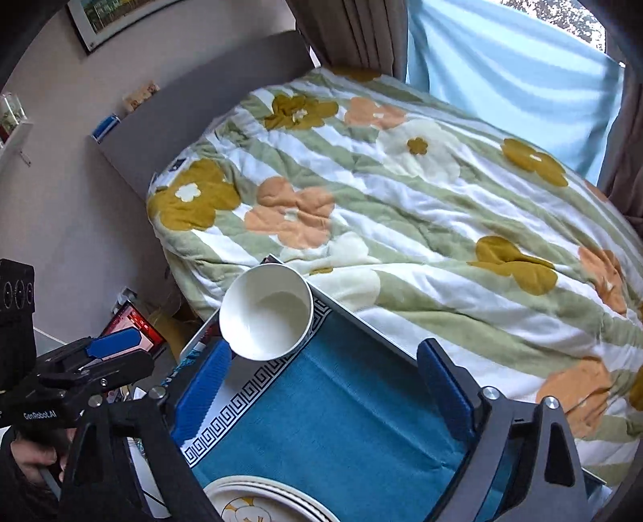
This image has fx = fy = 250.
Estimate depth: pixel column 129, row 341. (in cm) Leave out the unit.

17.3

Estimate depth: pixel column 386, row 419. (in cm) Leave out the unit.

21.9

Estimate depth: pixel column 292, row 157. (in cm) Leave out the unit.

68.7

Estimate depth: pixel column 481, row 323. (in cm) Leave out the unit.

39.1

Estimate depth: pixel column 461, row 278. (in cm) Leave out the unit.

41.9

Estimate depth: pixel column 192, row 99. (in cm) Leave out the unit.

67.0

